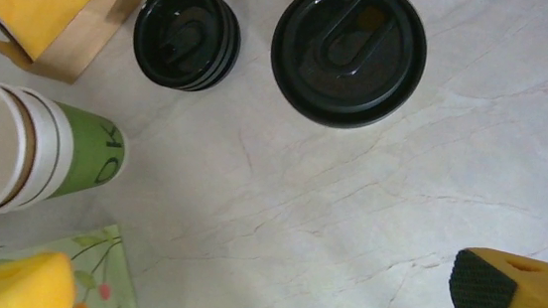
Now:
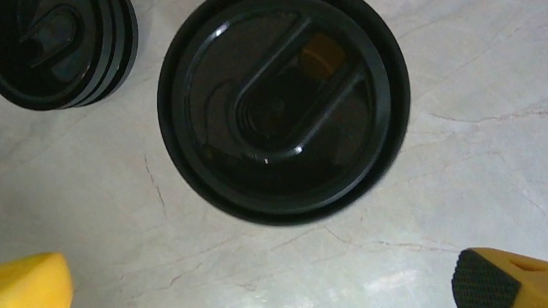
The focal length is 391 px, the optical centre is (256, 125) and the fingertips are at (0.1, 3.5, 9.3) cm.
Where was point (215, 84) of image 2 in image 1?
[307, 36]
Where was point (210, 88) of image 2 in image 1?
[305, 39]
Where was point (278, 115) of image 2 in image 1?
[344, 51]
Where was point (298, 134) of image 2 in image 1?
[356, 61]
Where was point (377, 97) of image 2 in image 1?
[404, 35]
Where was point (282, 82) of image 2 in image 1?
[347, 33]
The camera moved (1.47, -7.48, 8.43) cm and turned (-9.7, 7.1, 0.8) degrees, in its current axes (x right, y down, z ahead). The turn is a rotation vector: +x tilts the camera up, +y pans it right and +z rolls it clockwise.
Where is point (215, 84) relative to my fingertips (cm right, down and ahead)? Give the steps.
Match in image 1: (307, 36)
Lens distortion: small
Corrected for the turn = (307, 36) rotated by (9.7, -7.1, -0.8) degrees = (258, -37)
Shift in y = -37 - 84 = -121 px
Pixels from centre = -37 - 125 = -162 px
Depth = (focal length * move down - pixels from centre * move ahead) / shift = (391 * (-7.48) - (-162) * 8.43) / (-121) = (-2924.68 - (-1365.66)) / (-121) = -1559.02 / (-121) = 12.9 cm
Right of the camera = (x - centre x) * depth / focal length = (215 - 256) * 12.9 / 391 = -1.4 cm
Down from the camera = (y - centre y) * depth / focal length = (84 - 125) * 12.9 / 391 = -1.4 cm
From the fingertips = (right, down, depth) - fingertips = (-1.4, -1.4, 12.9) - (0.1, 3.5, 9.3) = (-1.5, -4.9, 3.6) cm
Is that point where the fingertips would close? no
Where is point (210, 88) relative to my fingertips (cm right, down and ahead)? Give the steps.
Match in image 1: (305, 39)
Lens distortion: small
Corrected for the turn = (305, 39) rotated by (9.7, -7.1, -0.8) degrees = (256, -33)
Shift in y = -33 - 88 = -121 px
Pixels from centre = -33 - 125 = -158 px
Depth = (focal length * move down - pixels from centre * move ahead) / shift = (391 * (-7.48) - (-158) * 8.43) / (-121) = (-2924.68 - (-1331.94)) / (-121) = -1592.74 / (-121) = 13.2 cm
Right of the camera = (x - centre x) * depth / focal length = (210 - 256) * 13.2 / 391 = -1.6 cm
Down from the camera = (y - centre y) * depth / focal length = (88 - 125) * 13.2 / 391 = -1.2 cm
From the fingertips = (right, down, depth) - fingertips = (-1.6, -1.2, 13.2) - (0.1, 3.5, 9.3) = (-1.7, -4.7, 3.9) cm
Is that point where the fingertips would close? no
